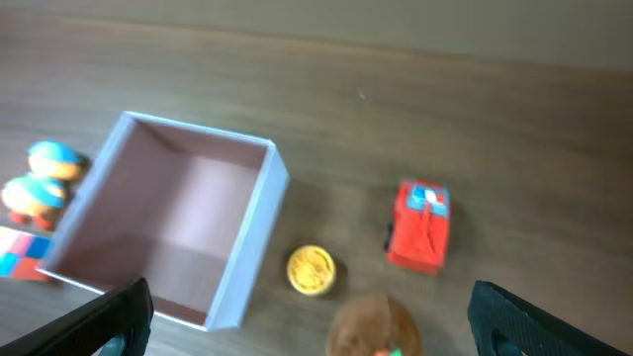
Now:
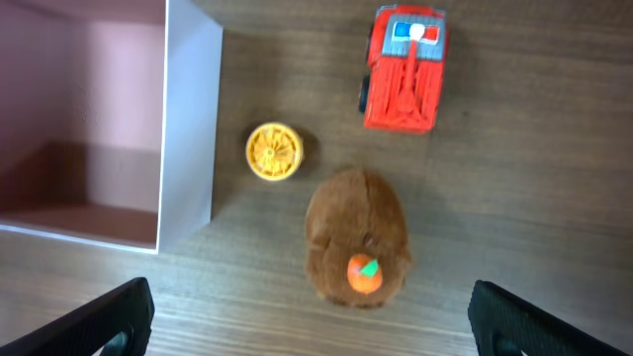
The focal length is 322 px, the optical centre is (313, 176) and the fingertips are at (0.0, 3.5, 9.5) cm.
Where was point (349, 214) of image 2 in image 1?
[376, 321]
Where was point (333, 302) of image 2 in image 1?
out of view
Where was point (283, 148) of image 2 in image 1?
[320, 267]
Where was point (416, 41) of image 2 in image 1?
[430, 201]
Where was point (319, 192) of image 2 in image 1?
[347, 306]
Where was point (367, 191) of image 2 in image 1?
[390, 307]
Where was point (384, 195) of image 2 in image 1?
[403, 313]
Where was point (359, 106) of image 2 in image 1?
[384, 244]
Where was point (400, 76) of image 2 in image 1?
[419, 224]
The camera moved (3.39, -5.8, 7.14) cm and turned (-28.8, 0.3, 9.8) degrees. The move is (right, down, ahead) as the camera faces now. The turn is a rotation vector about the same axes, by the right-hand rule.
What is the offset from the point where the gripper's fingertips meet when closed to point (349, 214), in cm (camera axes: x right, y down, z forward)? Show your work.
In image 1: (376, 321)
Lens distortion: small
Without the rotation = (376, 321) rotated by (28.8, -0.3, -9.8) degrees = (378, 140)
Parallax in y = 140 - 214 = -74 px
Pixels from centre = 140 - 176 = -36 px
Depth = (focal length * move down - pixels from centre * move ahead) / parallax = (322 * (-5.8) - (-36) * 7.14) / (-74) = (-1867.6 - (-257.04)) / (-74) = -1610.56 / (-74) = 21.8 cm
Right of the camera = (x - centre x) * depth / focal length = (349 - 313) * 21.8 / 322 = 2.4 cm
Down from the camera = (y - centre y) * depth / focal length = (214 - 176) * 21.8 / 322 = 2.6 cm
Offset = (right, down, depth) - fingertips = (2.4, 2.6, 21.8) - (0.0, 3.5, 9.5) = (2.4, -0.9, 12.3) cm
Between the fingers? no
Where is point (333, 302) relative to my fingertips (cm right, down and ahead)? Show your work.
In image 1: out of view, so can't triangulate
Depth by eye ≈ 21.4 cm
Right of the camera = (x - centre x) * depth / focal length = (333 - 313) * 21.4 / 322 = 1.3 cm
Down from the camera = (y - centre y) * depth / focal length = (302 - 176) * 21.4 / 322 = 8.4 cm
Offset = (right, down, depth) - fingertips = (1.3, 8.4, 21.4) - (0.0, 3.5, 9.5) = (1.3, 4.9, 11.9) cm
Between the fingers? no
